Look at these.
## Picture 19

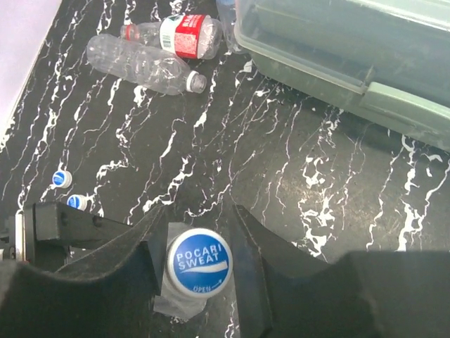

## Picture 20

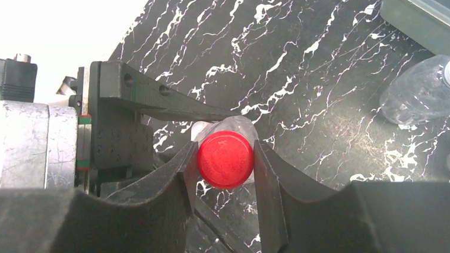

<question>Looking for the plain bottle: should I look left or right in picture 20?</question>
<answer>Right.</answer>
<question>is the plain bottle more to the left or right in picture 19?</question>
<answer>Left.</answer>
